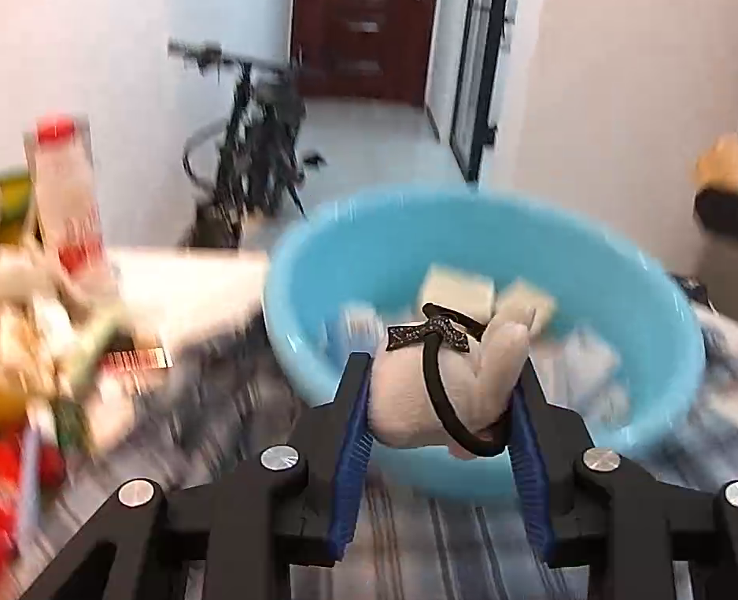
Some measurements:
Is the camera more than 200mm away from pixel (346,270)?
Yes.

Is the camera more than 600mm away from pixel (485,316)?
No.

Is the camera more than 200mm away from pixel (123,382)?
Yes.

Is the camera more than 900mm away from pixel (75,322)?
No.

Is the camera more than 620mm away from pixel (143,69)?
Yes.

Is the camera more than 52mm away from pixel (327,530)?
Yes.

